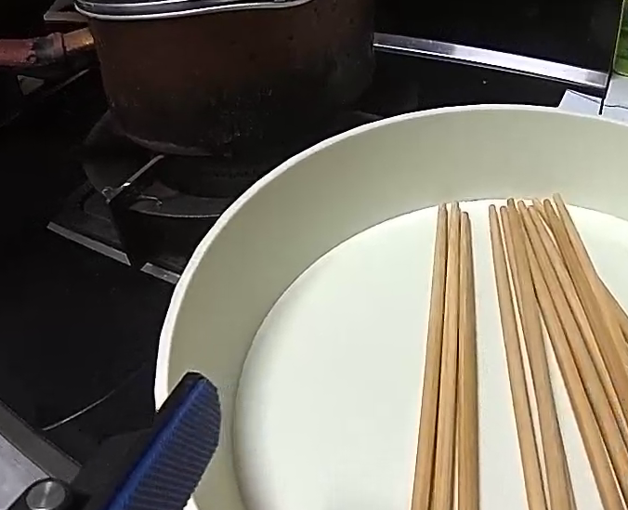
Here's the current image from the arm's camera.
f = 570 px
[INFO] the chopsticks near 529,428 depth value: 20.2cm
[INFO] dist the spot at pixel 96,335 to the white dish near 622,150: 30.8cm
[INFO] 3D dist the lidded brown pot near 232,38 to the chopsticks near 529,428: 22.2cm
[INFO] farther from lens, the spot at pixel 54,205 or the white dish near 622,150: the spot at pixel 54,205
[INFO] viewer distance to the spot at pixel 356,168: 28.2cm
[INFO] measured depth of the lidded brown pot near 232,38: 26.5cm
[INFO] 3D distance between the spot at pixel 356,168 and the spot at pixel 54,205: 25.4cm
